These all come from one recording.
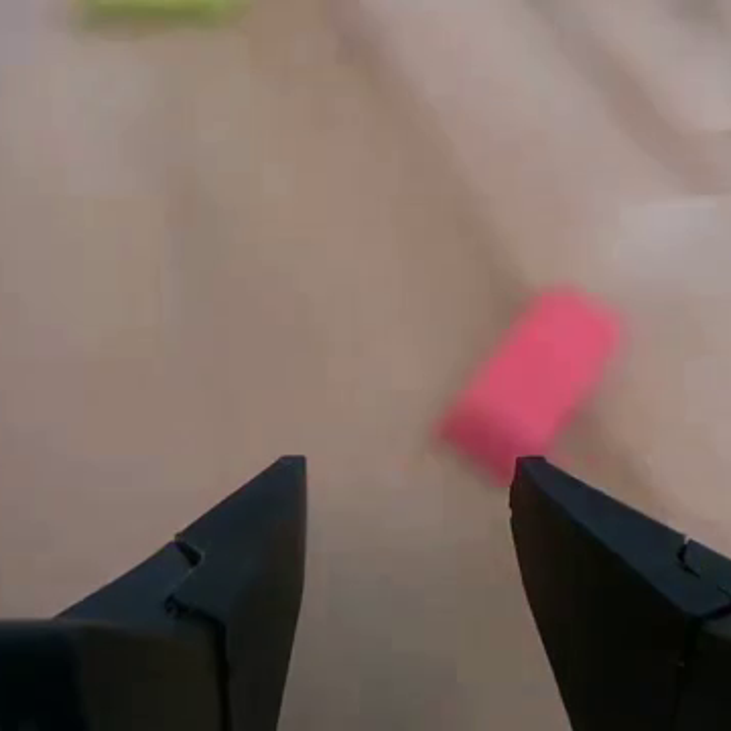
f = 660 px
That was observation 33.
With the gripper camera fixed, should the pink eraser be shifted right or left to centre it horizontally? left
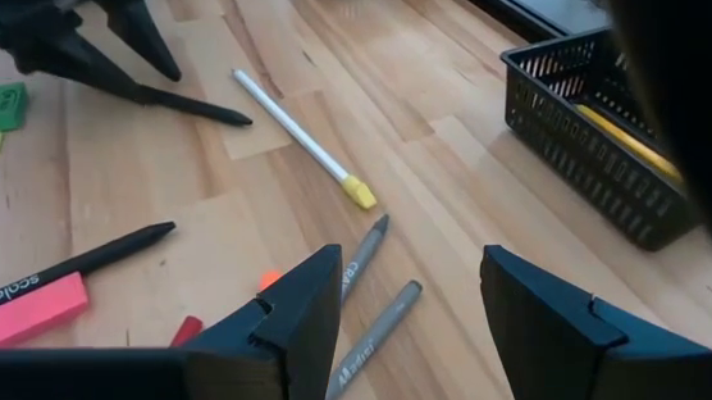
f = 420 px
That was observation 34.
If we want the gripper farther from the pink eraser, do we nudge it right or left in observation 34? right
